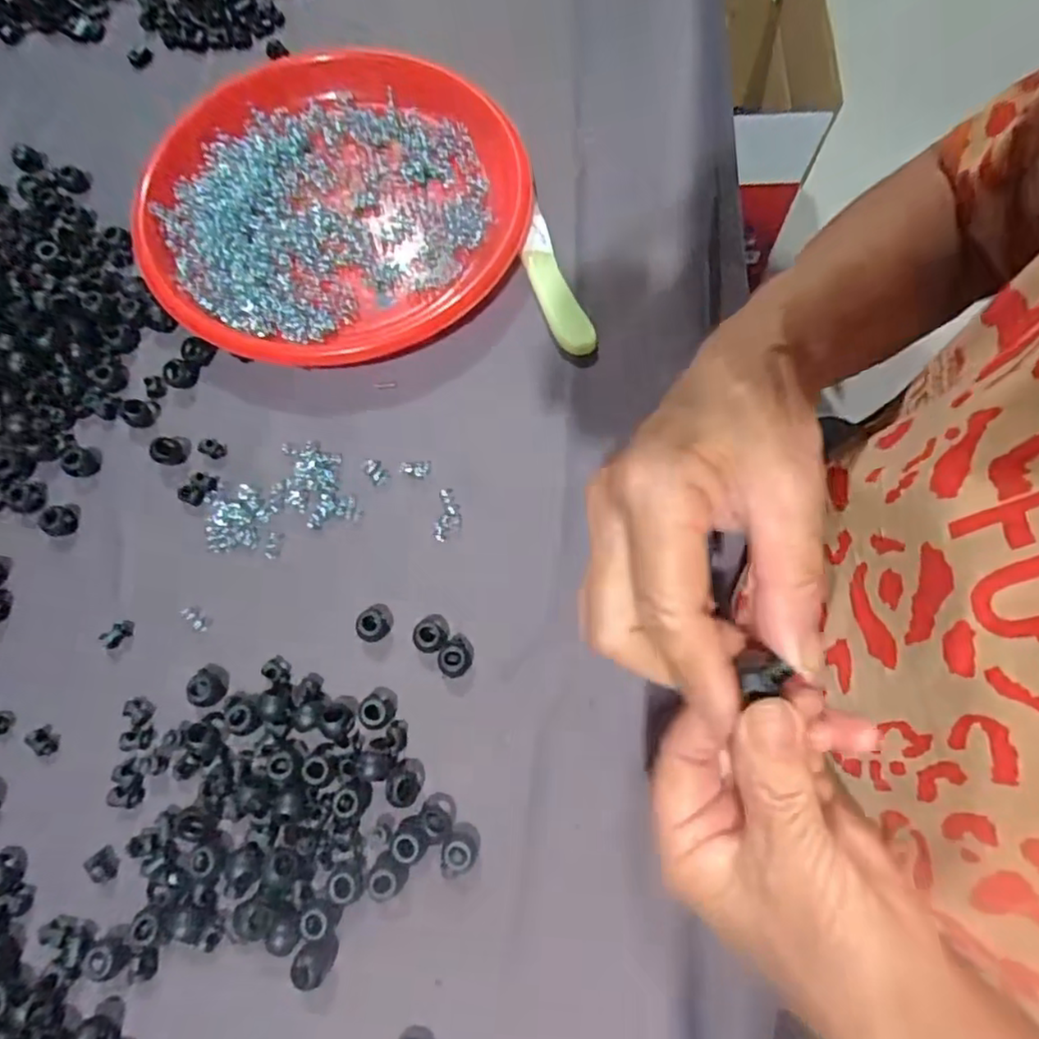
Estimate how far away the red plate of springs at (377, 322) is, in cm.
39.4
